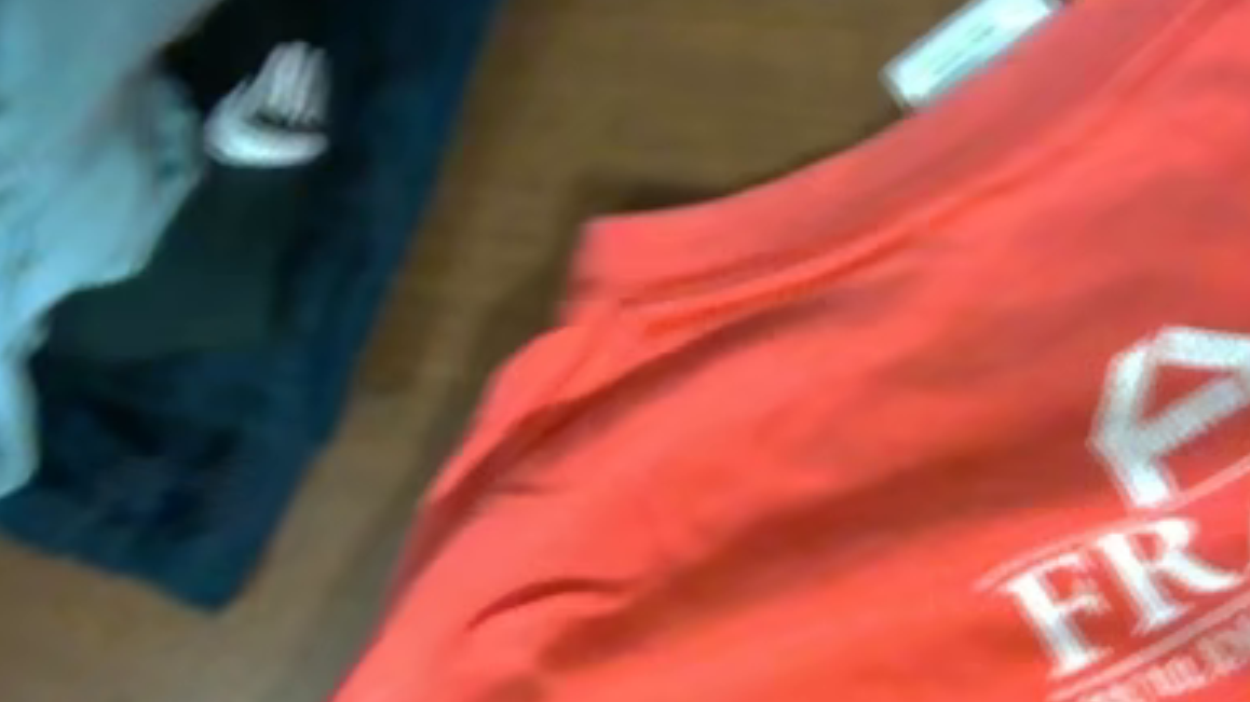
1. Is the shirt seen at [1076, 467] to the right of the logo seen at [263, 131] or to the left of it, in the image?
right
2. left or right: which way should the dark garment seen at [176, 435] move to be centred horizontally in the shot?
right
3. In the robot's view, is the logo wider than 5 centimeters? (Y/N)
N
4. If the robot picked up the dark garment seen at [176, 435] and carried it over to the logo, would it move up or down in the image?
up
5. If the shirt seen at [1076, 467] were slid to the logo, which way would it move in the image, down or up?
up
